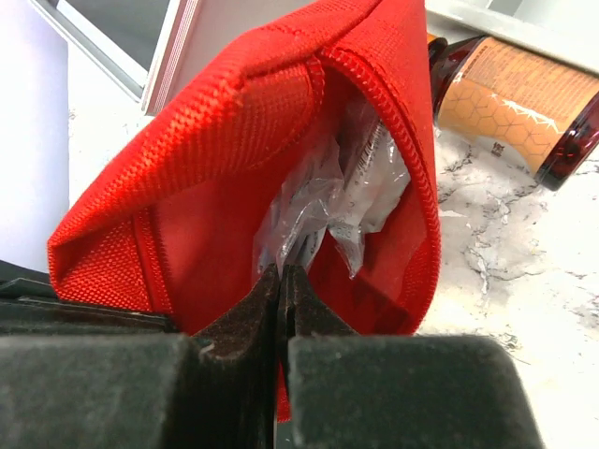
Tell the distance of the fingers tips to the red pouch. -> 0.059 m
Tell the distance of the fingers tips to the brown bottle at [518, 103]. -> 0.114 m
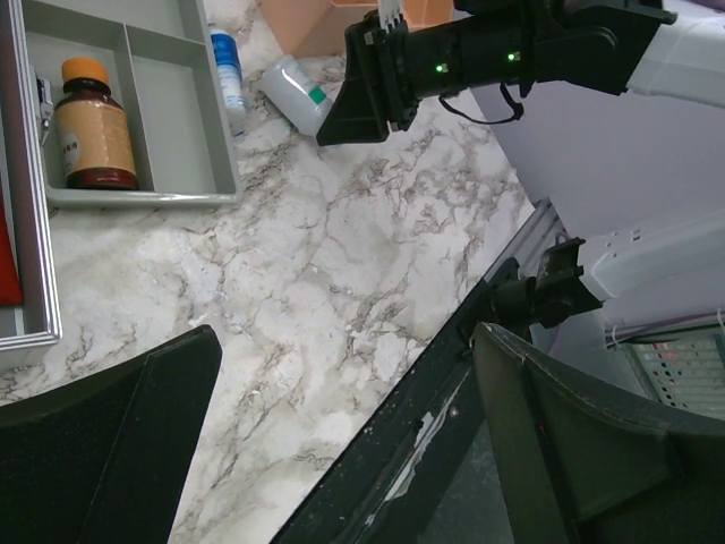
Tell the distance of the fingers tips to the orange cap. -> 0.303 m
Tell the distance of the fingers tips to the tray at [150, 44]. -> 0.352 m
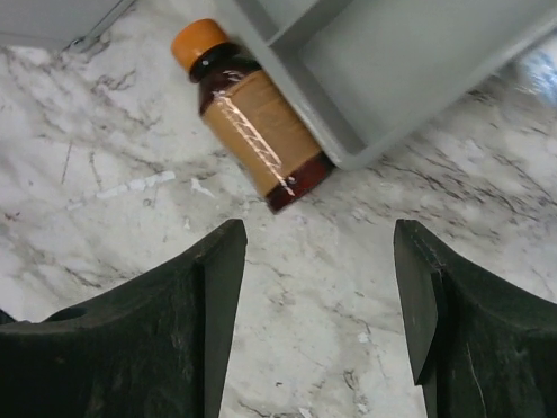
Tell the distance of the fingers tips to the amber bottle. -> 0.080 m
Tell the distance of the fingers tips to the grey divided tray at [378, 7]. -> 0.124 m
